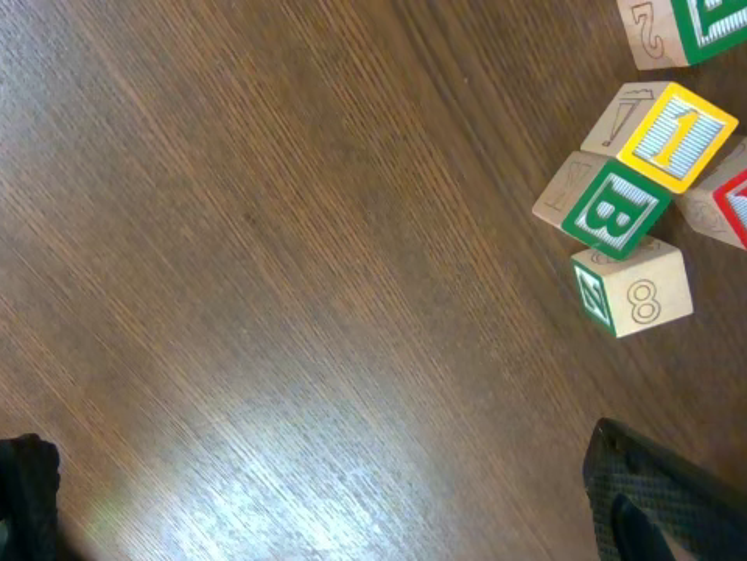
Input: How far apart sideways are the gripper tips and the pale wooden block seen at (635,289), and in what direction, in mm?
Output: right by 131
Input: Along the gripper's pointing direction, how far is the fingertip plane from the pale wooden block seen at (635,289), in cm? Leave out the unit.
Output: 10.6
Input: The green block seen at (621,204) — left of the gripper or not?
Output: No
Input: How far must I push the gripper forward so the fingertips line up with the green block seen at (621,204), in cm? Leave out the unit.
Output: 11.1
